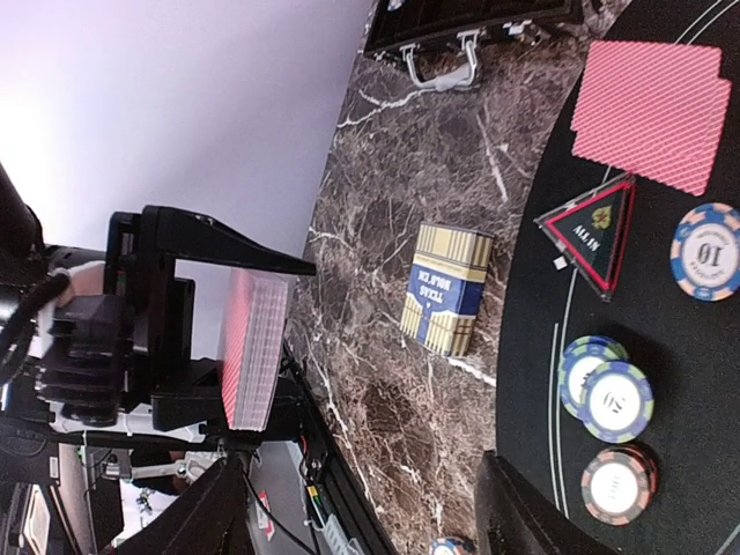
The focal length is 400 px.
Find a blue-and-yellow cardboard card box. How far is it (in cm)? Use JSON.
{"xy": [453, 254], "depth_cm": 27.4}
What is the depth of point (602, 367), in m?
0.161
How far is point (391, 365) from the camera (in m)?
0.364
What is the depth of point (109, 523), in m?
0.754
